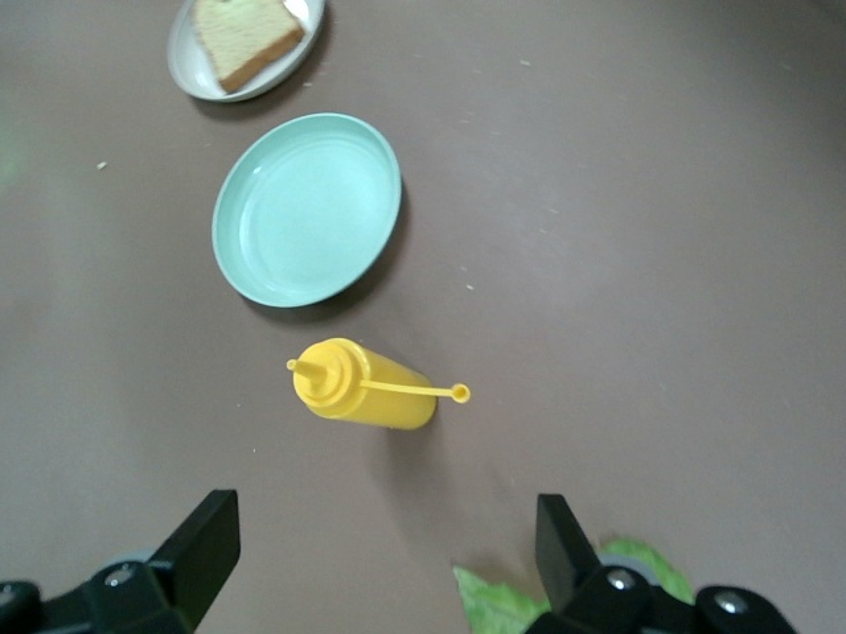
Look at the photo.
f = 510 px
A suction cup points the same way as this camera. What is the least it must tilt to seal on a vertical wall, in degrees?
67 degrees
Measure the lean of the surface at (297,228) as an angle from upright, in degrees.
89 degrees
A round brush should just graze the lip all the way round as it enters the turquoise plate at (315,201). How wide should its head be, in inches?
7 inches
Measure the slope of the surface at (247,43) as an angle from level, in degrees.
3 degrees
